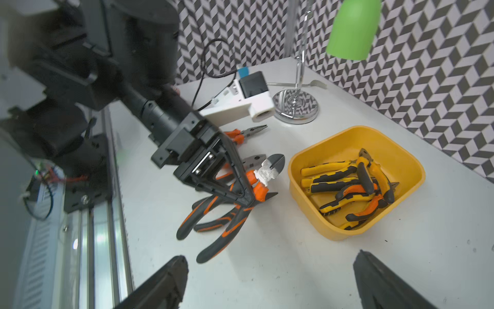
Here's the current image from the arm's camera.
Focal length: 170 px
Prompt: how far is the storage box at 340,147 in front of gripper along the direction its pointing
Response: 324 mm.

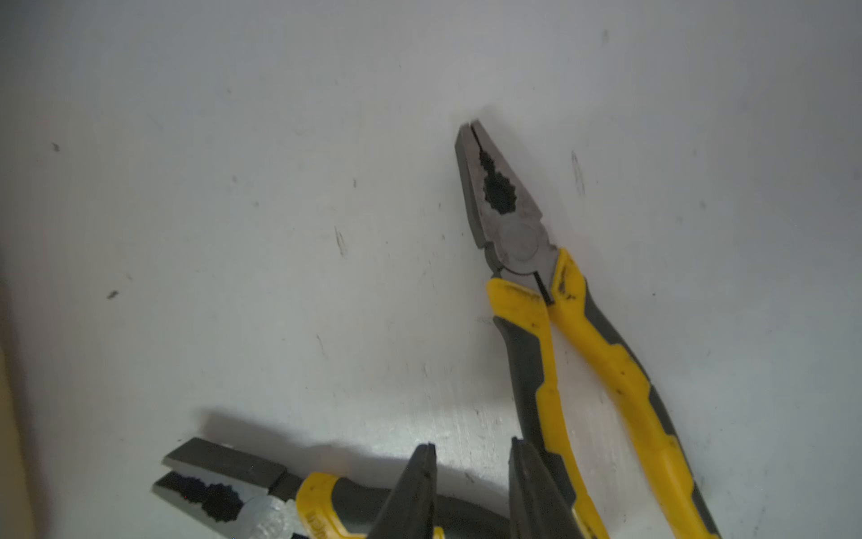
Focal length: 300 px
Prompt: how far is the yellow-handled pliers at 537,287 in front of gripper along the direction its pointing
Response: 35 mm.

